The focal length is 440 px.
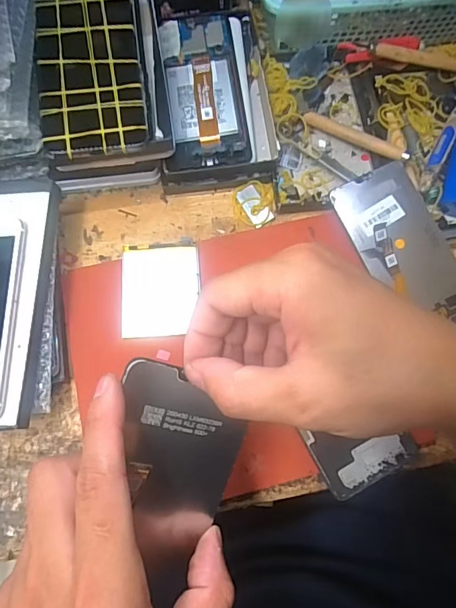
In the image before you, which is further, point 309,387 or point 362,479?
point 362,479

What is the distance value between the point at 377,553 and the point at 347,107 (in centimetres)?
44.4

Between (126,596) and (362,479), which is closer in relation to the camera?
(126,596)

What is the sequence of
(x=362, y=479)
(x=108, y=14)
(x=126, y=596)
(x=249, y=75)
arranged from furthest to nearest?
(x=249, y=75), (x=108, y=14), (x=362, y=479), (x=126, y=596)

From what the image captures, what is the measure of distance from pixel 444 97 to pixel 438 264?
0.18 meters

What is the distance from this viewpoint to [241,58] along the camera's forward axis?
15.84 inches

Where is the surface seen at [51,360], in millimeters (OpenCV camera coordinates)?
(-133, 43, 329)

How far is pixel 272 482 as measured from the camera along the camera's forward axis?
0.32 meters

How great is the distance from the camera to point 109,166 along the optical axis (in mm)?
362

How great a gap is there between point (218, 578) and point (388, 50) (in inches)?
17.63

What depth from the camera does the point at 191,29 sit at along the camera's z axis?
0.41 m

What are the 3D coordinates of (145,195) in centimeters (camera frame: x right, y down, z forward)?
(-7.5, -9.8, 39.7)

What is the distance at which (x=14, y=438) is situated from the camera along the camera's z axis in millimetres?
329

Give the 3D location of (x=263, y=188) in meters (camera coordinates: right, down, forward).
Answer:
(0.032, -0.103, 0.394)

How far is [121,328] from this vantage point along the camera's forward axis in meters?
0.35

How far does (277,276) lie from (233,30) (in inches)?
13.28

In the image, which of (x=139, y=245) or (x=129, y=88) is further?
(x=139, y=245)

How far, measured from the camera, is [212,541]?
0.22 meters

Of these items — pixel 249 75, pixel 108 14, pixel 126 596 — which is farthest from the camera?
pixel 249 75

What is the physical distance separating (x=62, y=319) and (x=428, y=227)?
31.3cm

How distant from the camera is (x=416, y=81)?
426 mm

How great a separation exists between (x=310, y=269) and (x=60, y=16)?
1.040ft

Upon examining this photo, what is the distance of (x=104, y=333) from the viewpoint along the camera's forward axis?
0.35 metres
